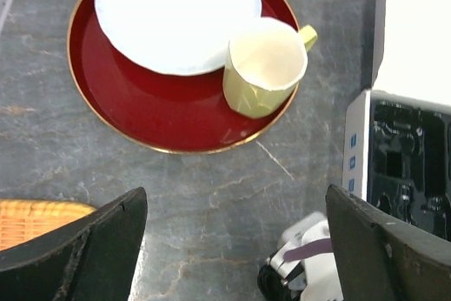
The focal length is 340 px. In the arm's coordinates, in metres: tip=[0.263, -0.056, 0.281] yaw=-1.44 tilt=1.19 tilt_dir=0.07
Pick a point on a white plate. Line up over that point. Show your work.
White plate: at (175, 4)
Going straight down, the gripper lands at: (205, 238)
Offset right in the image ~ -0.050 m
Offset up in the image ~ 0.300 m
Image right, in the arm's axes = (cos(yaw), sin(yaw)) = (cos(-1.44), sin(-1.44)) = (0.130, -0.991)
Image up, in the arm's axes = (-sin(yaw), cos(yaw)) = (0.991, 0.130)
Move = offset right * image right + offset up * image up = -0.050 * (0.130, -0.991) + 0.300 * (0.991, 0.130) = (0.291, 0.089) m
Goal = tip + move = (0.263, -0.056) + (0.291, 0.089) = (0.554, 0.033) m
Distance to move = sqrt(0.291**2 + 0.089**2) = 0.304 m
Lined up before the move (within 0.02 m)? 0.304 >= 0.02, so no
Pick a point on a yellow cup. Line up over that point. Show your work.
Yellow cup: at (261, 74)
Going straight down, the gripper lands at: (205, 238)
Offset right in the image ~ 0.059 m
Offset up in the image ~ 0.185 m
Image right, in the arm's axes = (cos(yaw), sin(yaw)) = (cos(-1.44), sin(-1.44)) = (0.130, -0.991)
Image up, in the arm's axes = (-sin(yaw), cos(yaw)) = (0.991, 0.130)
Move = offset right * image right + offset up * image up = 0.059 * (0.130, -0.991) + 0.185 * (0.991, 0.130) = (0.191, -0.034) m
Goal = tip + move = (0.263, -0.056) + (0.191, -0.034) = (0.454, -0.090) m
Distance to move = sqrt(0.191**2 + (-0.034)**2) = 0.194 m
Lined up before the move (within 0.02 m)? 0.194 >= 0.02, so no
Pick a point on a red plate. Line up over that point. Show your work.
Red plate: at (132, 110)
Going straight down, the gripper lands at: (205, 238)
Offset right in the image ~ -0.096 m
Offset up in the image ~ 0.154 m
Image right, in the arm's axes = (cos(yaw), sin(yaw)) = (cos(-1.44), sin(-1.44)) = (0.130, -0.991)
Image up, in the arm's axes = (-sin(yaw), cos(yaw)) = (0.991, 0.130)
Move = offset right * image right + offset up * image up = -0.096 * (0.130, -0.991) + 0.154 * (0.991, 0.130) = (0.140, 0.115) m
Goal = tip + move = (0.263, -0.056) + (0.140, 0.115) = (0.403, 0.059) m
Distance to move = sqrt(0.140**2 + 0.115**2) = 0.181 m
Lined up before the move (within 0.02 m)? 0.181 >= 0.02, so no
